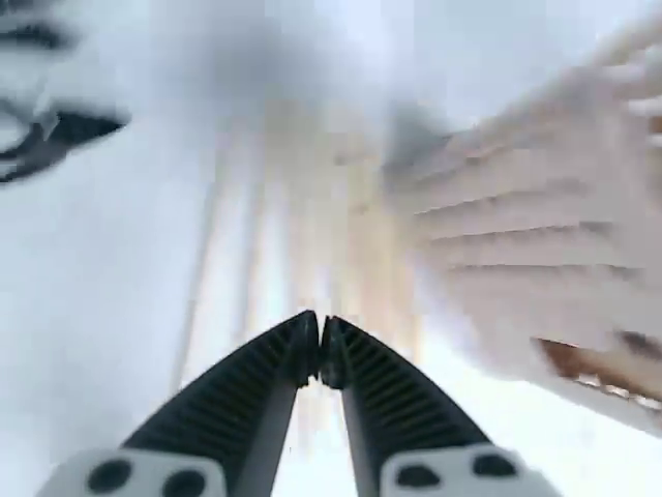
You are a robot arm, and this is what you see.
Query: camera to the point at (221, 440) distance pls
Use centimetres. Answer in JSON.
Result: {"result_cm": 8.6}
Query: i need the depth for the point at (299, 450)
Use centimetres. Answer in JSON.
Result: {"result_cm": 25.9}
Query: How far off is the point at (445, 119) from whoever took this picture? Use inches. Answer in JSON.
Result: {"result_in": 11.1}
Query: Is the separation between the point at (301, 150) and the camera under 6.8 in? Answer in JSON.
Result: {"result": false}
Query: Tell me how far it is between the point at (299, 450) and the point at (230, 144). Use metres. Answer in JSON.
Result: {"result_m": 0.173}
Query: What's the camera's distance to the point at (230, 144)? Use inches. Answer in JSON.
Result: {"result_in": 10.0}
